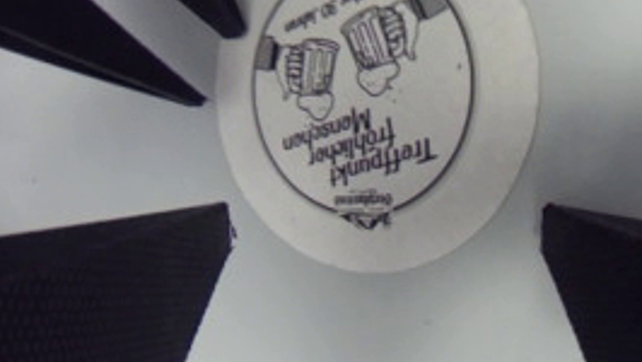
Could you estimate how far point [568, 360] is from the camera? approximately 12.1 cm
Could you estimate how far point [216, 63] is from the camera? approximately 17.6 cm
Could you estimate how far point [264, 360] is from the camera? approximately 18.1 cm
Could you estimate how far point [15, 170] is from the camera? approximately 28.9 cm
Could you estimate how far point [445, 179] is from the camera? approximately 13.4 cm
